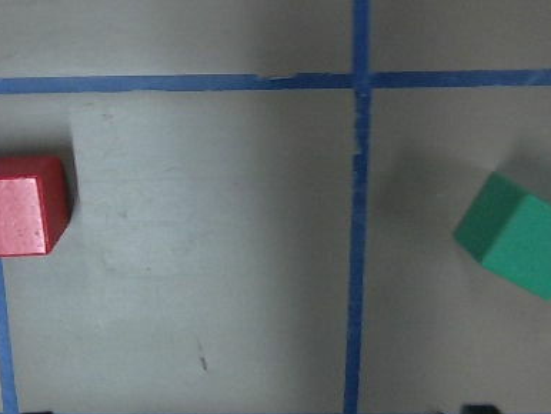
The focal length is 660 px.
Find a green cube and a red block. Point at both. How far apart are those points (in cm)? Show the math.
Green cube: pixel (521, 239), depth ~ 37.4 cm
Red block: pixel (12, 196), depth ~ 37.8 cm
Gap across the image ~ 29.0 cm
Depth gap = 37.8 - 37.4 = 0.4 cm
Distance = sqrt(gap across the image**2 + depth gap**2) = sqrt(29.0**2 + 0.4**2) = 29.0 cm
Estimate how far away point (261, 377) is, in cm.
46.2
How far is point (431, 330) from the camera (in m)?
0.45
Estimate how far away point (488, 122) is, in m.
0.41
